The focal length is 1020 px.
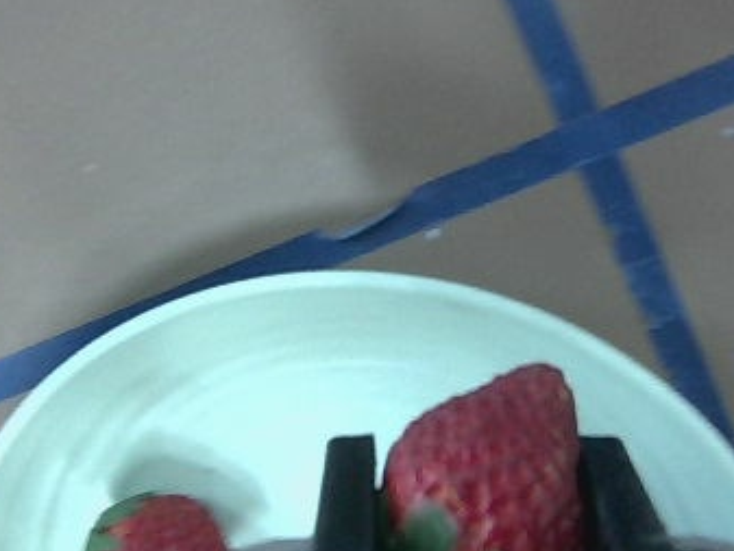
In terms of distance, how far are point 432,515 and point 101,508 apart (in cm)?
14.1

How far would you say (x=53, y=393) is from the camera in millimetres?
222

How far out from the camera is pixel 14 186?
9.17 inches

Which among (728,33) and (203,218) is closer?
(728,33)

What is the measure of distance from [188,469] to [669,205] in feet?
0.416

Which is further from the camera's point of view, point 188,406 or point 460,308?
point 188,406

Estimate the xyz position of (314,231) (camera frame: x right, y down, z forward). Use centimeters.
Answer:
(-1.2, -1.0, 22.9)

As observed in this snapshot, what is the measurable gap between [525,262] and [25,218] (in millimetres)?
114

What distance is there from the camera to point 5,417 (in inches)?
9.91

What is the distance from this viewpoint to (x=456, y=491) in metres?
0.129

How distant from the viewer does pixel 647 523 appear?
0.126 meters

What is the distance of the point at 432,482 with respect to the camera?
13.1 cm

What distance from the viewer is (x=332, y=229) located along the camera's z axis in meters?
0.229

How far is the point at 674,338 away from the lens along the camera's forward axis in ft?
0.752

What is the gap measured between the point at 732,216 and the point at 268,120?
4.07 inches

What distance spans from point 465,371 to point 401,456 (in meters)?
0.091

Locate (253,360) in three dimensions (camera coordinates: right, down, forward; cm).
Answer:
(-2.5, 1.9, 22.9)

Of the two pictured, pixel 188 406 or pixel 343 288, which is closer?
pixel 343 288

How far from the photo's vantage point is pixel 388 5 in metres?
0.213

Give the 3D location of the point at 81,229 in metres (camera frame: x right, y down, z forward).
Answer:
(-0.065, -0.010, 0.235)
